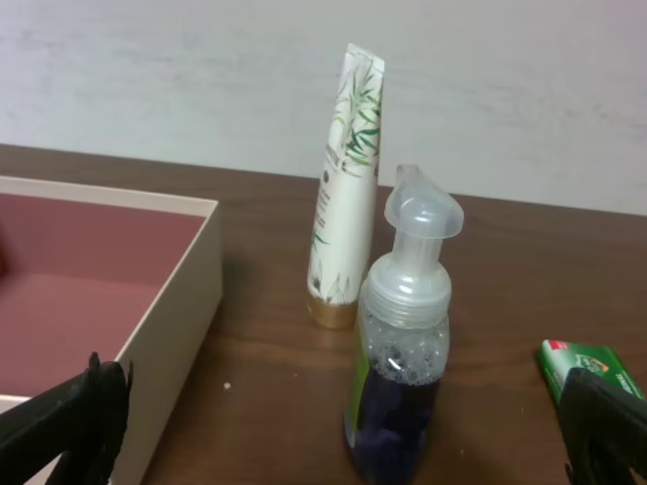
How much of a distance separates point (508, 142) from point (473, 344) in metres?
0.34

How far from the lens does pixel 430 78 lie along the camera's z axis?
1.798ft

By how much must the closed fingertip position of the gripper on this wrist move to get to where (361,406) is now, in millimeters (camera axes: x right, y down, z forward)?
(16, 50, 131)

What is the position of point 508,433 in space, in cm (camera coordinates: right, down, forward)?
(12.5, 12.8, 28.7)

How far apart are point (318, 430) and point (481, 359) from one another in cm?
14.6

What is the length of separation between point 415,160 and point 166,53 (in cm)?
35.2

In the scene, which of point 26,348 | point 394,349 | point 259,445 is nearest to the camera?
point 394,349

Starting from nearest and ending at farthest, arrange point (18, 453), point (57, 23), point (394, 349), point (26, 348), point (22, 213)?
point (18, 453) → point (394, 349) → point (26, 348) → point (22, 213) → point (57, 23)

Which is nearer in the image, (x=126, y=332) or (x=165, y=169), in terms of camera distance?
(x=126, y=332)

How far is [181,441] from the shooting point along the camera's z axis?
268 millimetres

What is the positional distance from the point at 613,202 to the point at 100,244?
0.65m

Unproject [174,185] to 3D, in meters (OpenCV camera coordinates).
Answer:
(-0.191, -0.074, 0.570)

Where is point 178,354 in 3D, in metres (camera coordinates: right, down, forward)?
(-0.090, 0.070, 0.277)

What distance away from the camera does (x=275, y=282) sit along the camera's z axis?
412 mm

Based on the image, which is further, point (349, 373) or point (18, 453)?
point (349, 373)

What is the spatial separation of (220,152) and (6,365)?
38.6 centimetres

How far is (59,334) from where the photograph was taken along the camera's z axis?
33.0cm

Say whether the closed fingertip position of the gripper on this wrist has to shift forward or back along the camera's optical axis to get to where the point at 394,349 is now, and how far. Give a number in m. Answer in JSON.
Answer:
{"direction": "forward", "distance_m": 0.105}

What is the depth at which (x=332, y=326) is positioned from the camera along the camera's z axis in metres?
0.36

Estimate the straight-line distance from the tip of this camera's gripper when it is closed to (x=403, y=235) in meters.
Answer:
0.11

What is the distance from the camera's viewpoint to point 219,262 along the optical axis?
35.7cm

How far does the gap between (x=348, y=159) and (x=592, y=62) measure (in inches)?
16.84

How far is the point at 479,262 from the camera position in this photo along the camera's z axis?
0.47m

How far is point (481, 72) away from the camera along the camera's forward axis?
0.54m

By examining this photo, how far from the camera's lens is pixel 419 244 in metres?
0.19

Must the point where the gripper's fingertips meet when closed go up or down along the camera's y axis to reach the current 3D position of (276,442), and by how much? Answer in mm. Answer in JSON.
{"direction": "down", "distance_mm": 90}

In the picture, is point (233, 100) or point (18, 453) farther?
point (233, 100)
